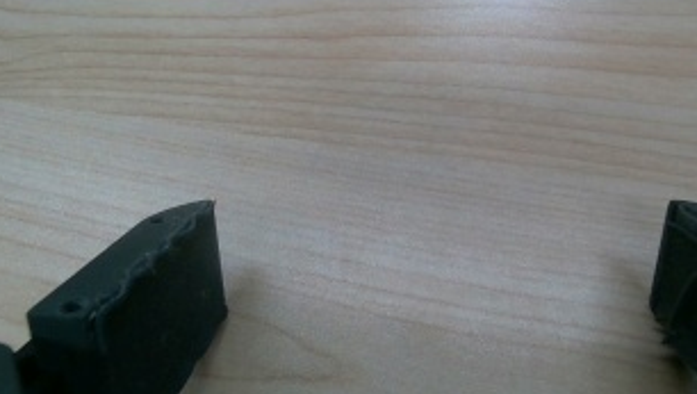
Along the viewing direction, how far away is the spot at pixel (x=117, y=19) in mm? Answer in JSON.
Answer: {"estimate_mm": 142}
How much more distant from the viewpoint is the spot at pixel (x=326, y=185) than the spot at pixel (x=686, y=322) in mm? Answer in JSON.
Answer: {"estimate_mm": 40}
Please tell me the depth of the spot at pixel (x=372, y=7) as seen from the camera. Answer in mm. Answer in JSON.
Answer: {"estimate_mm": 137}
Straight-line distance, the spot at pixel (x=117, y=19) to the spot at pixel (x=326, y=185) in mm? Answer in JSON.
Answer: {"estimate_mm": 81}
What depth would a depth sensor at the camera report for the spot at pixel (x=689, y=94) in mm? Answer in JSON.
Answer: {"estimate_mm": 116}
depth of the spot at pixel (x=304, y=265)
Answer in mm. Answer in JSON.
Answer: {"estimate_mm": 105}
